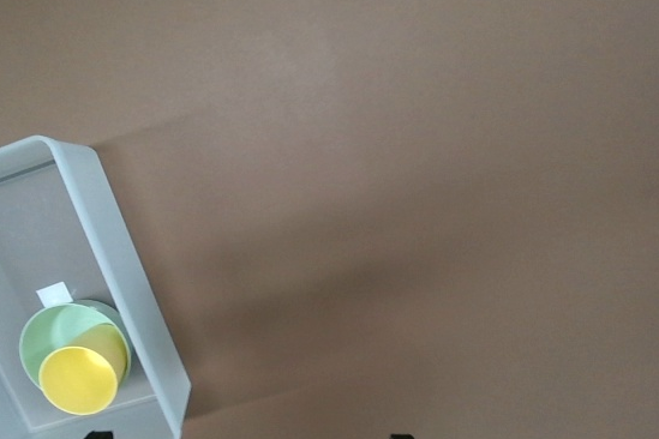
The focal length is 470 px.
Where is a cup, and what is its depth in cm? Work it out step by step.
Pixel: (77, 377)
Endpoints: (69, 343), (108, 404)
Span in pixels = sqrt((108 - 69)^2 + (404 - 343)^2) = 72 px
Actual span: about 7.4 cm
Depth = focal length * actual span / span in pixels = 470 * 7.4 / 72 = 48.3 cm
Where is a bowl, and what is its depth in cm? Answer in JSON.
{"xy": [54, 329], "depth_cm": 53.7}
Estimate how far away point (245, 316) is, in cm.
53.4
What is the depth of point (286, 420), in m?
0.57
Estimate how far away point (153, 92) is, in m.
0.47
